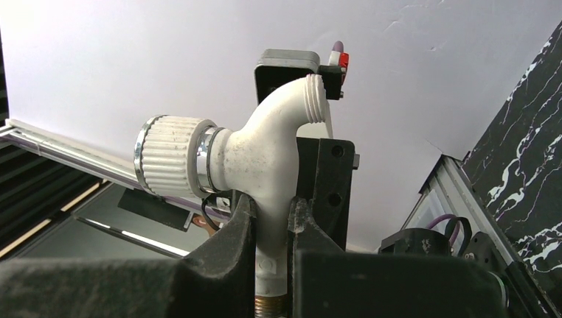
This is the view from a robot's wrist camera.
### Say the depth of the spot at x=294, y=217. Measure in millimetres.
112

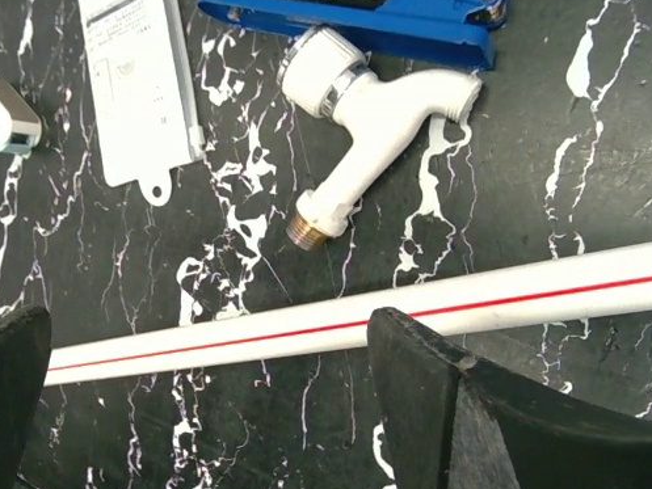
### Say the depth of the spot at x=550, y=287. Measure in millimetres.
245

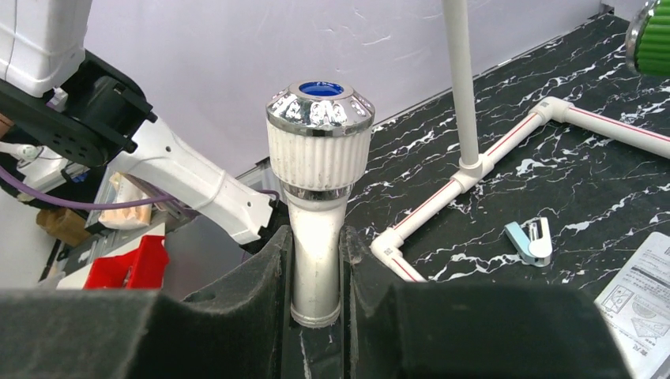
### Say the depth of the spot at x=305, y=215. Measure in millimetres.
127

